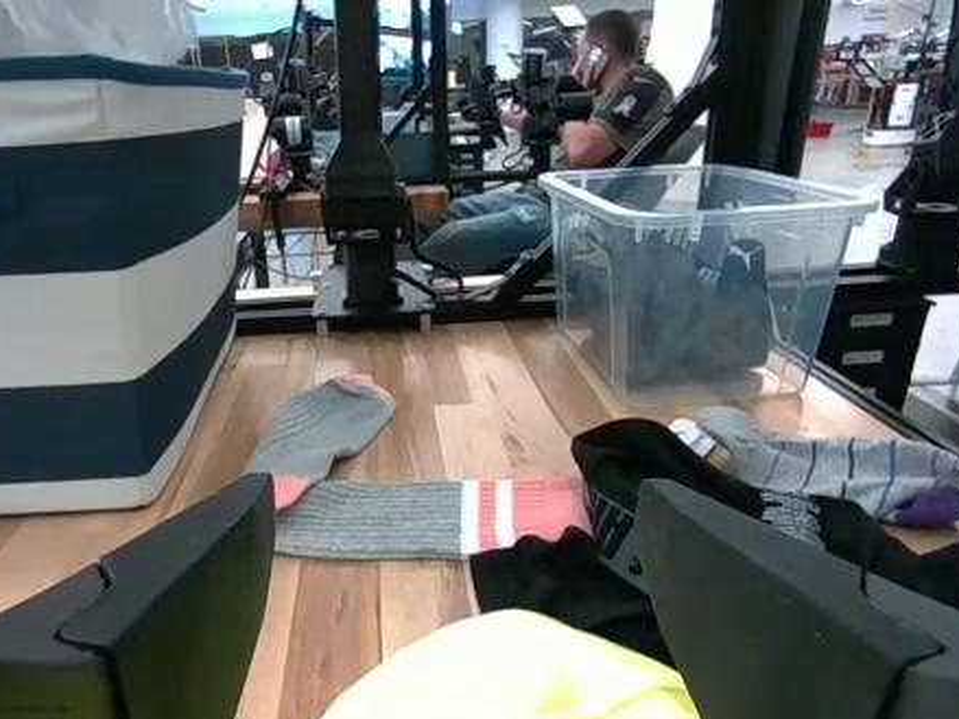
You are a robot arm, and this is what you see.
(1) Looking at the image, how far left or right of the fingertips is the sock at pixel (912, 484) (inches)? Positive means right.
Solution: 11
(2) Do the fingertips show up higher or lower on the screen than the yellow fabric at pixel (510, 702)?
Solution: higher
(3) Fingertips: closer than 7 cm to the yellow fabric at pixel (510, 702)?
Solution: no
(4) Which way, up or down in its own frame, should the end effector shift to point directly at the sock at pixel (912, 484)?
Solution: down
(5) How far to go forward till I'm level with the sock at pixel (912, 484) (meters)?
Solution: 0.27
